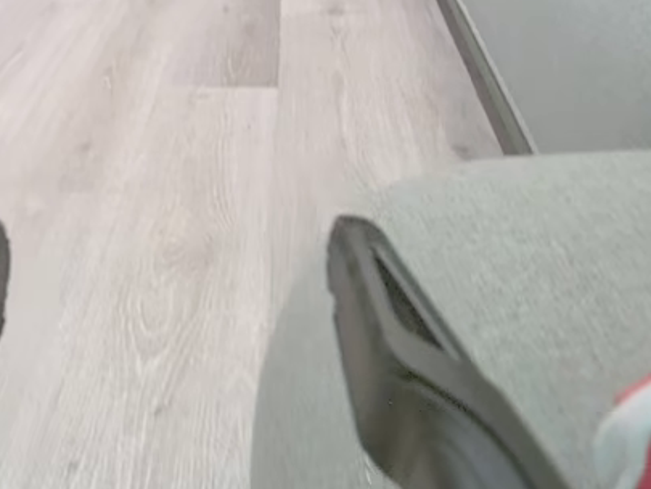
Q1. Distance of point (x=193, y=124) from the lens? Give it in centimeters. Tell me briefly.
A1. Looking through the camera, point (x=193, y=124) is about 108 cm away.

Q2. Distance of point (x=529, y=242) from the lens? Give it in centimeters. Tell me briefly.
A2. Looking through the camera, point (x=529, y=242) is about 34 cm away.

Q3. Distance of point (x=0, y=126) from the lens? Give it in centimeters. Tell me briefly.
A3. Looking through the camera, point (x=0, y=126) is about 106 cm away.

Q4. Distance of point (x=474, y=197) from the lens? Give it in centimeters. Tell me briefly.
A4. Looking through the camera, point (x=474, y=197) is about 37 cm away.

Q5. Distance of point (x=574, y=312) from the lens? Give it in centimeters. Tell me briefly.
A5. Looking through the camera, point (x=574, y=312) is about 30 cm away.

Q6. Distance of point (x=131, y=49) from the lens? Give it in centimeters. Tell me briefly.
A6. Looking through the camera, point (x=131, y=49) is about 127 cm away.

